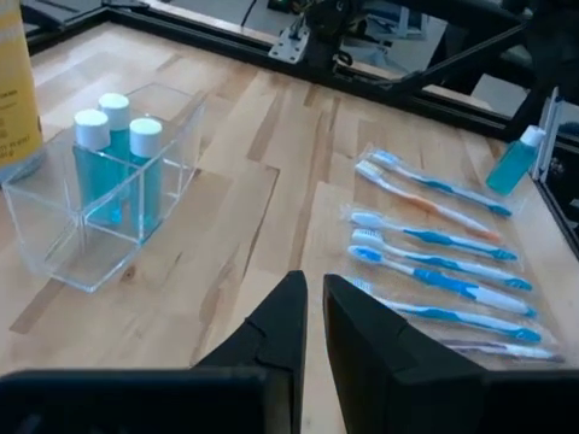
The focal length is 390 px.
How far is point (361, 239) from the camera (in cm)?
39.2
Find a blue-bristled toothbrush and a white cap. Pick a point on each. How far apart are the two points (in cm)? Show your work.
Blue-bristled toothbrush: at (363, 253), depth: about 37.5 cm
White cap: at (92, 127), depth: about 28.1 cm
Offset across the image: about 23.8 cm
Depth offset = 37.5 - 28.1 = 9.4 cm
Distance = sqrt(offset across the image^2 + depth offset^2) = sqrt(23.8^2 + 9.4^2) = 25.6 cm
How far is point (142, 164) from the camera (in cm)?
29.6
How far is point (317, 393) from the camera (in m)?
0.27
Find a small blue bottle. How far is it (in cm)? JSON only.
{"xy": [515, 162], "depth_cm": 50.7}
